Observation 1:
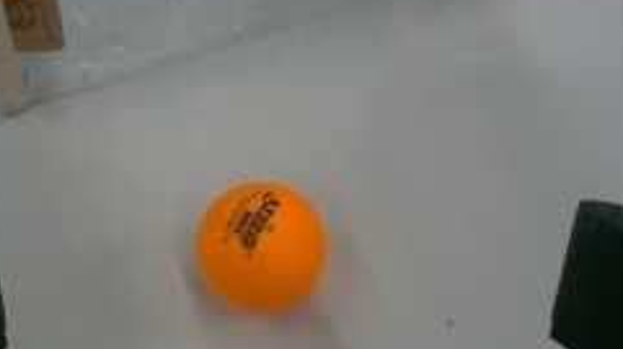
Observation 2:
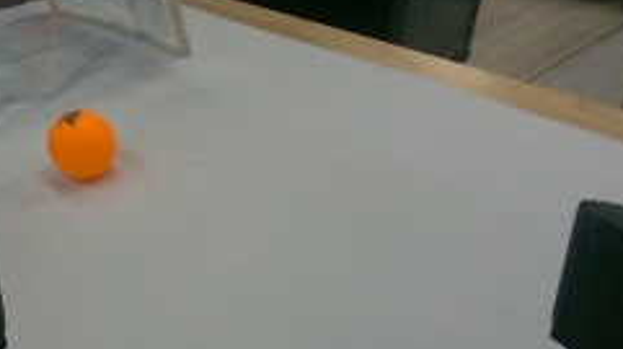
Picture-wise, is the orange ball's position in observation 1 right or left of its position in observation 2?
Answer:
right
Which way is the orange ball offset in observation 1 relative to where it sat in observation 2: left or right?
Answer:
right
